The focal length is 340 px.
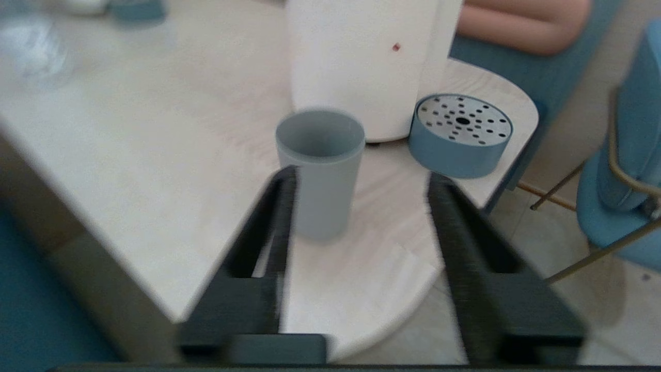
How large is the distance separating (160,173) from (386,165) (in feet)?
0.935

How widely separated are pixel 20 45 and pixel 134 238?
0.446m

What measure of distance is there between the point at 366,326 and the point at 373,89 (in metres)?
0.253

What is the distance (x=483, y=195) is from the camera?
0.400m

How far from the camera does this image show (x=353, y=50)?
0.357 m

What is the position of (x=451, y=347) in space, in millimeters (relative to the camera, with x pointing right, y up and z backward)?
(365, -467, -998)

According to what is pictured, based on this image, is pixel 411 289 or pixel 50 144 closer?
pixel 411 289

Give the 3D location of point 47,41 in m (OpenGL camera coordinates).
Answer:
(-0.464, 0.248, -0.554)

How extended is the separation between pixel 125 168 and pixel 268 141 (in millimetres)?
186

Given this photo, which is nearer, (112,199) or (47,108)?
(112,199)

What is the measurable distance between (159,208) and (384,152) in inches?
11.31

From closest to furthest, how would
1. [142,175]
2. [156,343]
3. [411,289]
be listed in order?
[411,289] < [142,175] < [156,343]

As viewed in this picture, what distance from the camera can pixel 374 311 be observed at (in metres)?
0.290

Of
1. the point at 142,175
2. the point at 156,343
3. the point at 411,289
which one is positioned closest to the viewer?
the point at 411,289

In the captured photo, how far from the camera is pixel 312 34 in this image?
365 millimetres

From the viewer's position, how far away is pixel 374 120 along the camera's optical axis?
1.364 ft

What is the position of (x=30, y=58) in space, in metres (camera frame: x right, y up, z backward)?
(-0.487, 0.218, -0.550)

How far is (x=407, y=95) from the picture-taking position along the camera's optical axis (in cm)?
40.2

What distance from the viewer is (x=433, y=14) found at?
0.344m

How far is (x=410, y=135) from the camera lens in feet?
1.467

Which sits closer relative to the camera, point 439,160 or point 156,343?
point 439,160

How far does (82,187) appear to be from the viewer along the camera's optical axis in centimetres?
41.2

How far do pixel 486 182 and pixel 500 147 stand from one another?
0.047 m
